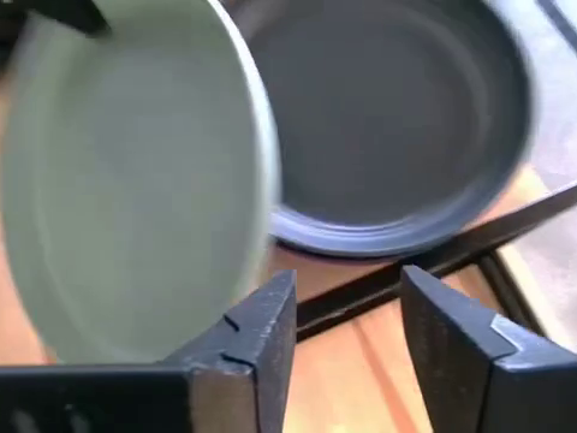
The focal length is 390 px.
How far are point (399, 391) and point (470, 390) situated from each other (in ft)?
1.029

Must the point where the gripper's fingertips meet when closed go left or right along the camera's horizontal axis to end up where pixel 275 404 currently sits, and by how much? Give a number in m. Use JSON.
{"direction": "left", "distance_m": 0.020}

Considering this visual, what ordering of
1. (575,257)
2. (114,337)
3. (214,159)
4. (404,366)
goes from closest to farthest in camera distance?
(214,159) → (114,337) → (404,366) → (575,257)

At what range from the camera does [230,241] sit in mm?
150

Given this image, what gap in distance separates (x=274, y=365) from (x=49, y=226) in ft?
0.618

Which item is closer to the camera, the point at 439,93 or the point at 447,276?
the point at 439,93

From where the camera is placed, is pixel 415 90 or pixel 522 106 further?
pixel 415 90

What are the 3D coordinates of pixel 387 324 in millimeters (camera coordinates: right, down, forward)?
(94, 102, 363)

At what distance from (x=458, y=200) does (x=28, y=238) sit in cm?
22.6

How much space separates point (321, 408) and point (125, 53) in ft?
1.012

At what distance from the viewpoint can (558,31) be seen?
153.5 centimetres

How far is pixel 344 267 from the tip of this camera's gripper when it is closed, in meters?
0.102

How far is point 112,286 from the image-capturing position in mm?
188

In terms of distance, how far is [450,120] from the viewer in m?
0.221

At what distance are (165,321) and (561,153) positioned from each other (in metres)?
1.597

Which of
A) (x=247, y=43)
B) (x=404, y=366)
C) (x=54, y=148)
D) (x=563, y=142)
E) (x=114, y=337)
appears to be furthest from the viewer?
(x=563, y=142)

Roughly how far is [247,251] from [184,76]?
8.0 cm

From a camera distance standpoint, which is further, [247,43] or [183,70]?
[247,43]

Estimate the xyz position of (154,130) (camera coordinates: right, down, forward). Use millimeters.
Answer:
(-59, -38, 176)

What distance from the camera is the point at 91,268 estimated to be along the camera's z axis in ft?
0.643

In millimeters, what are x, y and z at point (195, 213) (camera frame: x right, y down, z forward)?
(-38, -1, 162)

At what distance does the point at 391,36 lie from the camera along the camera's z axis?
0.244 metres

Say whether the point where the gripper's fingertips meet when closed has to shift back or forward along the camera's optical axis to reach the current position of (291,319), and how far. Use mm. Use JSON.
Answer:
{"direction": "back", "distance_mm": 21}

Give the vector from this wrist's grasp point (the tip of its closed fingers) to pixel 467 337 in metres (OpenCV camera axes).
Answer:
(0.014, 0.002, -0.042)

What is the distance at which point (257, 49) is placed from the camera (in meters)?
0.245

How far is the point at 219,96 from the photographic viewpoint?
15.4 centimetres

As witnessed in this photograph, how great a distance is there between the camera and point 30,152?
0.219 metres
